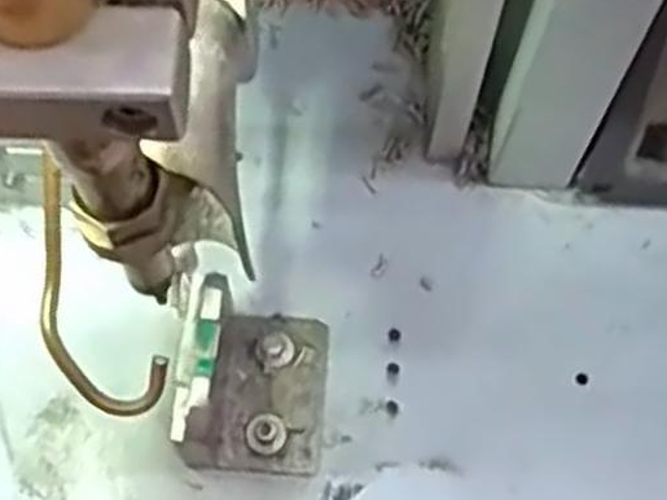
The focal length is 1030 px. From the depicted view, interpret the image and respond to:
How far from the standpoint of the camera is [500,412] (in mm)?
328

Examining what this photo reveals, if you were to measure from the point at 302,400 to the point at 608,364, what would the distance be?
0.324 feet

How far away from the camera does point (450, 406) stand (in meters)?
0.329

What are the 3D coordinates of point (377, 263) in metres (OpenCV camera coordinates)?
(0.015, 0.005, 0.347)

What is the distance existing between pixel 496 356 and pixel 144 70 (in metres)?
0.220

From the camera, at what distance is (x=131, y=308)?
34.0 centimetres

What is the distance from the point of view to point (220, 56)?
9.19 inches

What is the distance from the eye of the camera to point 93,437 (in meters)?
0.321

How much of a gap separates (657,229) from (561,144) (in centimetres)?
5.1

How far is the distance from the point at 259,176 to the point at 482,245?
3.16 inches

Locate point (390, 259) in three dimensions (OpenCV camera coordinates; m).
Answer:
(0.019, 0.003, 0.347)

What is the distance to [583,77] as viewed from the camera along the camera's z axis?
29.5 cm

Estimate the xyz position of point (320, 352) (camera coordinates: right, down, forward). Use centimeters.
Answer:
(-0.4, 3.3, 33.3)

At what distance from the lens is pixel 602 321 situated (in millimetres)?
340

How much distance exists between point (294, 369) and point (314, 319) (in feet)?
0.062

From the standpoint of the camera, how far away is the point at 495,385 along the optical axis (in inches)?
13.04

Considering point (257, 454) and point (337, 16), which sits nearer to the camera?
point (257, 454)

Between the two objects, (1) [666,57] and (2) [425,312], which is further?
(2) [425,312]

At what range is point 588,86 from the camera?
29.9 centimetres

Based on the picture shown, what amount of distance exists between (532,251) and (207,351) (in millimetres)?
121

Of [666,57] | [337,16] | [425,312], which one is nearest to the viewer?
[666,57]

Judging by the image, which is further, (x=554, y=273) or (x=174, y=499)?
(x=554, y=273)

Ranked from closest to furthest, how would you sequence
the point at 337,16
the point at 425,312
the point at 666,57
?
1. the point at 666,57
2. the point at 425,312
3. the point at 337,16
